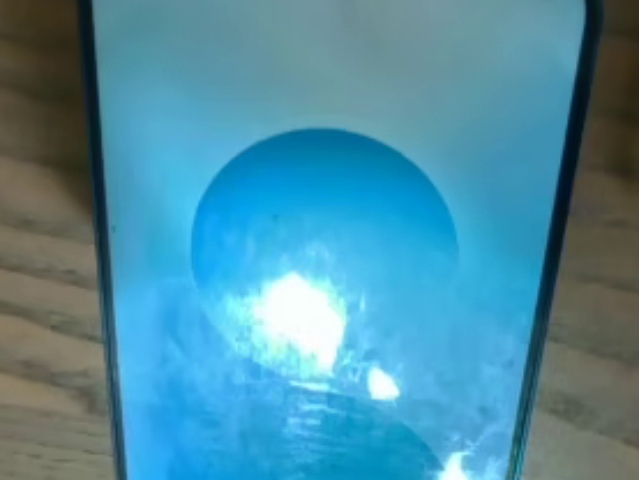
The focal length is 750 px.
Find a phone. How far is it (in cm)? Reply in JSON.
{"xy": [337, 77], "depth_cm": 11.0}
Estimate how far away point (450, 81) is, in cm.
11.0
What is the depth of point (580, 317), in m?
0.134
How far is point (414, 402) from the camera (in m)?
0.131
